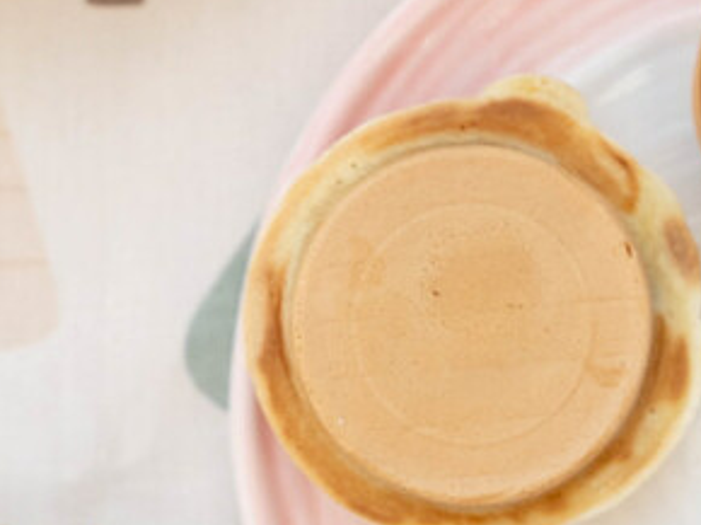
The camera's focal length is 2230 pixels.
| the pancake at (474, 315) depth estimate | 0.399 m |
